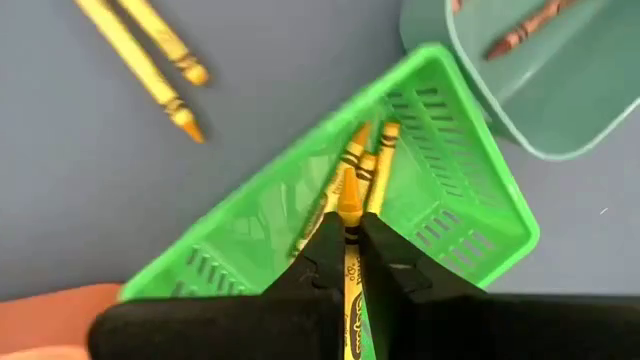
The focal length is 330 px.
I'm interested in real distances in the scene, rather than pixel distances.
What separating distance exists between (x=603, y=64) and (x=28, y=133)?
27.5 centimetres

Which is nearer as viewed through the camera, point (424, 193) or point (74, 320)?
point (74, 320)

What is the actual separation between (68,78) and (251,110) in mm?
79

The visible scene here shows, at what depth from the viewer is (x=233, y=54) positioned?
15.3cm

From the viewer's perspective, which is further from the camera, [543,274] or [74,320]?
[543,274]

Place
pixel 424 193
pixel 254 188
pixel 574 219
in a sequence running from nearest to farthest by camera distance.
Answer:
pixel 254 188 < pixel 424 193 < pixel 574 219

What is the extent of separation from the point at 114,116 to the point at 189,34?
51mm

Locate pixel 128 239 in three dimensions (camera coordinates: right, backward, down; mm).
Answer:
(-98, -166, 31)

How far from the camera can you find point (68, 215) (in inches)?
6.15

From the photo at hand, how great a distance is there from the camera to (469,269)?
0.537ft

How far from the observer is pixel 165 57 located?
0.147 meters

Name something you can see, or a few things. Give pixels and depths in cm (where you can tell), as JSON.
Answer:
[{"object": "yellow crayon", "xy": [348, 200]}, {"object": "green tray", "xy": [451, 216], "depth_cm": 19.2}]

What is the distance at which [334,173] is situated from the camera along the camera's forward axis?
177 millimetres

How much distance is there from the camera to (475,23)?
0.173 metres

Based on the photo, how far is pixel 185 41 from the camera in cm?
14.7

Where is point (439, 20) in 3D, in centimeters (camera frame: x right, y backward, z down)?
(4.2, -11.6, -5.6)

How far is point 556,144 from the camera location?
0.146m
